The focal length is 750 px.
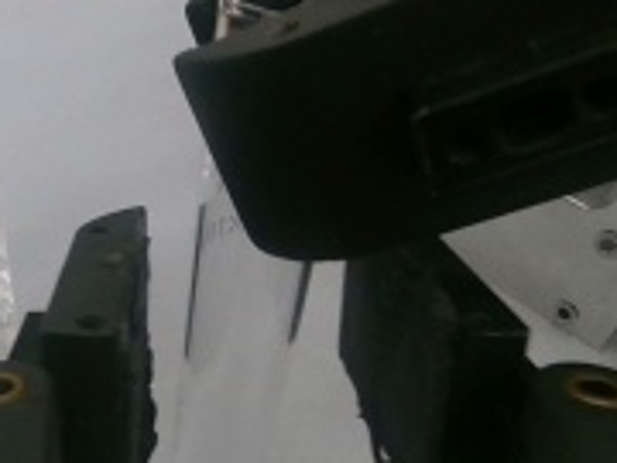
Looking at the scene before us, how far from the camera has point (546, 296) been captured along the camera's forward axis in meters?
0.260

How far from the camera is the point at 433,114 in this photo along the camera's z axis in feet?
0.183

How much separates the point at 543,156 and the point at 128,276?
49mm

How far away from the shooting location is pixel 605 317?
25.0 centimetres

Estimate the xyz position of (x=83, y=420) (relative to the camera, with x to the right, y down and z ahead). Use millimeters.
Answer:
(-25, 21, 78)

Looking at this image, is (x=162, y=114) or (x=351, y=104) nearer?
(x=351, y=104)

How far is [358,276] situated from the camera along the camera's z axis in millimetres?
106

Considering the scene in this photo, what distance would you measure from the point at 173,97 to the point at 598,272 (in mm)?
184

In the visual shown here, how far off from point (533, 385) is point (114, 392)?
4.3 cm

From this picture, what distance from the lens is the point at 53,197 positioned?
0.878ft

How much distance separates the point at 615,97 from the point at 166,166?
239 mm

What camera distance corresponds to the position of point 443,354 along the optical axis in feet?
0.268

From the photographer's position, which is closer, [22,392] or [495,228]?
[22,392]

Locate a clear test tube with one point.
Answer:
(224, 365)

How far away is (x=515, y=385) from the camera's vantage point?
0.083 meters

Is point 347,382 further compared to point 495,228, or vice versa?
point 495,228

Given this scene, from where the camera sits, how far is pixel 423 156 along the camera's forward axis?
58 millimetres

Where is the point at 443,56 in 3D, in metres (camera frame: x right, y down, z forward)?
(0.009, -0.012, 0.055)
